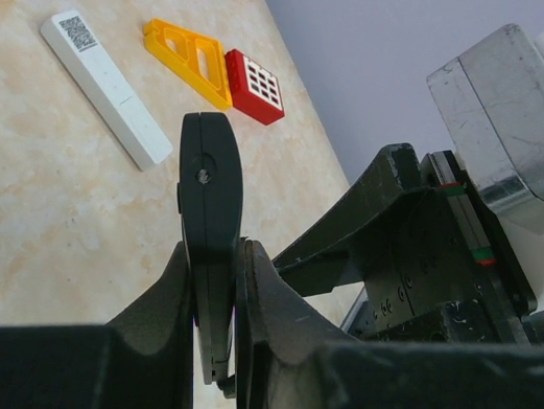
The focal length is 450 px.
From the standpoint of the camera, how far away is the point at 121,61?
0.426 meters

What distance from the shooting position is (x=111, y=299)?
0.332 m

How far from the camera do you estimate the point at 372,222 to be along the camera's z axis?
177 mm

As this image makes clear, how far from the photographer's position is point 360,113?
0.840 m

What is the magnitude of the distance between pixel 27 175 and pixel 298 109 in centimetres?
51.3

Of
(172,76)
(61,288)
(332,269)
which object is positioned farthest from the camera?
(172,76)

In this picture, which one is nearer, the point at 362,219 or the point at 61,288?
the point at 362,219

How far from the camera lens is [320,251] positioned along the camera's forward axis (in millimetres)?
194

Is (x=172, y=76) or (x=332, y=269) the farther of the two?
(x=172, y=76)

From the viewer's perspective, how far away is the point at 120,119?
0.375m

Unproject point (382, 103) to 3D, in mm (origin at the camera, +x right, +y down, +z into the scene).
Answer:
(193, -180, 819)

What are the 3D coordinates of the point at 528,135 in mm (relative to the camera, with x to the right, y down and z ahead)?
(54, -15, 101)

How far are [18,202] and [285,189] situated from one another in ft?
1.253

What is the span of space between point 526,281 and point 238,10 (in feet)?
2.115

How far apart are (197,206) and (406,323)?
3.58 inches

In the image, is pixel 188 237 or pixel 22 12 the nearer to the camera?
pixel 188 237

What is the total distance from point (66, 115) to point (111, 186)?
68mm

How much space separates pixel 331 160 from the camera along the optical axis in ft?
2.611

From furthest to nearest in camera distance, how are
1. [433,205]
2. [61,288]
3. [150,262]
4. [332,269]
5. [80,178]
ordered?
[150,262], [80,178], [61,288], [332,269], [433,205]

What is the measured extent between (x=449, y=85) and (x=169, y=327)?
0.087 m

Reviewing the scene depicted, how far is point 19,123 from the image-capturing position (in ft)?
1.019

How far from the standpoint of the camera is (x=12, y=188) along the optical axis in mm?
292

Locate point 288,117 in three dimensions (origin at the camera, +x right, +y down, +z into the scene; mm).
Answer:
(24, -136, 709)
